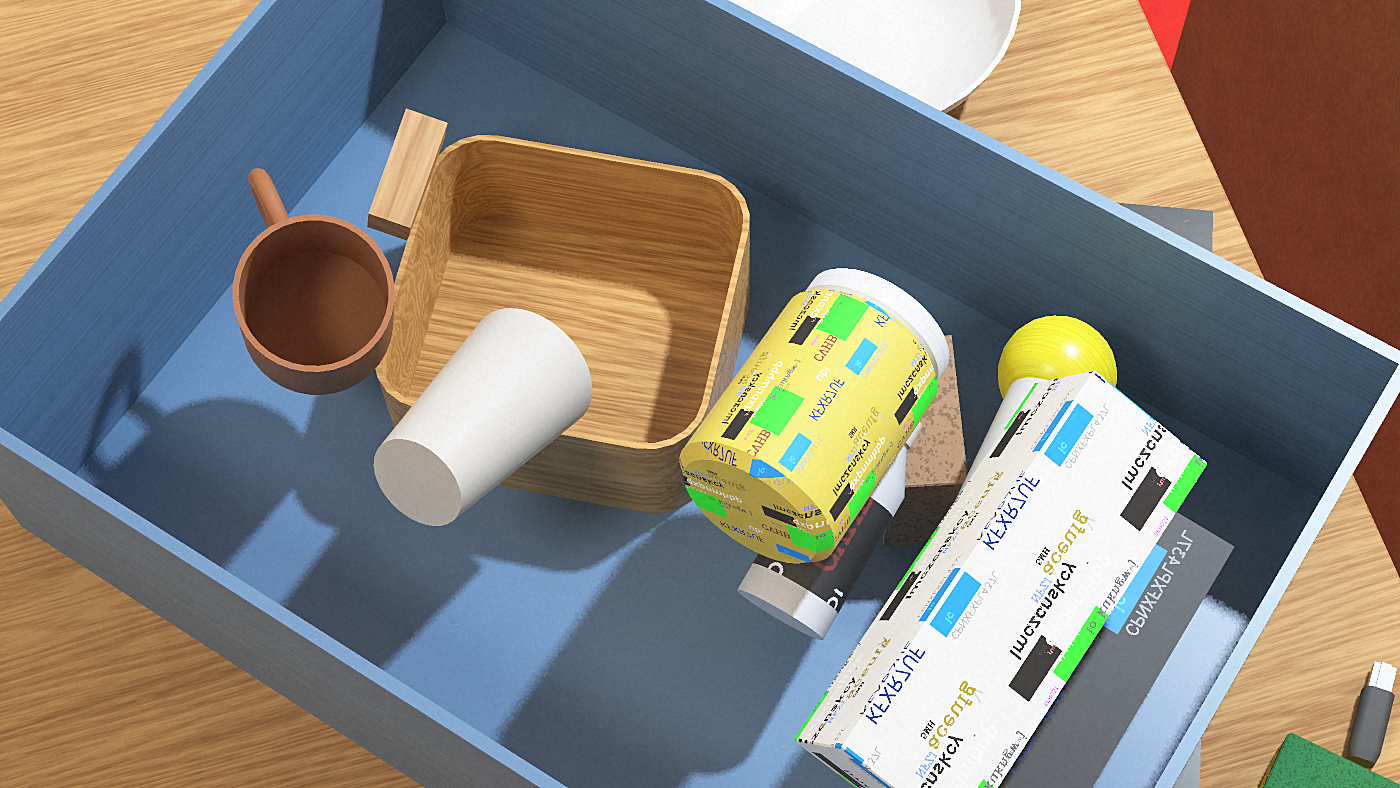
Question: How far away does pixel 365,601 sit from the point where this was shot? Answer in metres. No need to be exact. Return JSON.
Answer: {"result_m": 1.3}

Question: Check whether the distance from the camera to the plug near 1372,716 is below 0.6 metres. Return JSON.
Answer: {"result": false}

Question: Estimate the camera's range to the mug near 312,298. Answer in metres. No need to be exact. Return JSON.
Answer: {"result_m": 1.2}

Question: Where along the depth axis is the cup near 483,416, counting from the camera? Answer in metres. No need to be exact. Return JSON.
Answer: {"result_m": 1.1}

Question: What's the z-distance of the box near 1005,593 from the camera? Answer in metres. No need to be exact. Return JSON.
Answer: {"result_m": 1.0}

